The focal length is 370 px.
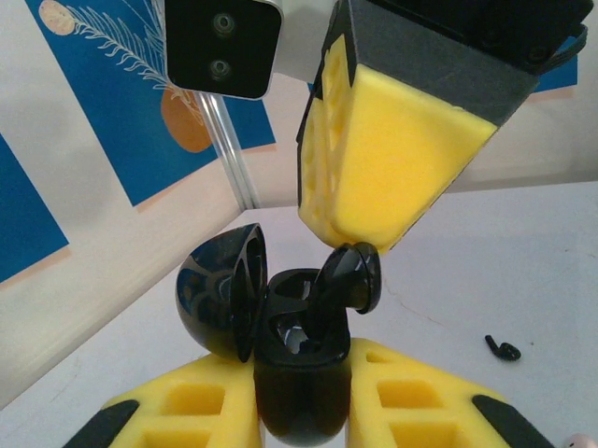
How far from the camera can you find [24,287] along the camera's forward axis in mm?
501

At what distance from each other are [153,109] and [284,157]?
27.8cm

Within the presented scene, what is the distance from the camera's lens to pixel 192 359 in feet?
1.395

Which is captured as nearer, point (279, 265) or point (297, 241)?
point (279, 265)

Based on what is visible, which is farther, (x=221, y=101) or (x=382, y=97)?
(x=221, y=101)

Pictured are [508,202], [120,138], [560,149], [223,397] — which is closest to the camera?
[223,397]

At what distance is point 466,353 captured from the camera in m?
0.320

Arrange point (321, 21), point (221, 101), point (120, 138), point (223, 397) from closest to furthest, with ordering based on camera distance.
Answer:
point (223, 397), point (321, 21), point (120, 138), point (221, 101)

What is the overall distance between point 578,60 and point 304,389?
0.640 meters

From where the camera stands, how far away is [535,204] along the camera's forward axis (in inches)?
19.75

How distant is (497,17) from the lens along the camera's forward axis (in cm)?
10.6

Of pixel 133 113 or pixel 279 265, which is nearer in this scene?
pixel 279 265

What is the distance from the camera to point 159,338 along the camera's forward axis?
483 millimetres

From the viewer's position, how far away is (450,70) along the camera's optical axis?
89 millimetres

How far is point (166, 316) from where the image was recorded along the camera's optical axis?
529mm

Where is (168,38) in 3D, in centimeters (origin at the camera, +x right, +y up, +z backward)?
(-4.9, 6.9, -13.6)

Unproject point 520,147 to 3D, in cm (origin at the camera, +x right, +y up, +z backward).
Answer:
(35.8, 12.4, -58.9)

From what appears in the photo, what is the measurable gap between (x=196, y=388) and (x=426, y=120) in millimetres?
73

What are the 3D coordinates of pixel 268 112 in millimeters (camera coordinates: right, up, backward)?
(-65, 234, -773)

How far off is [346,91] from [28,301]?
1.918ft

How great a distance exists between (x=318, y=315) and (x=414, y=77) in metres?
0.058

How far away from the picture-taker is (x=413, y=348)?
1.125 ft

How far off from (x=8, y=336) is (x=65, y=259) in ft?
0.396
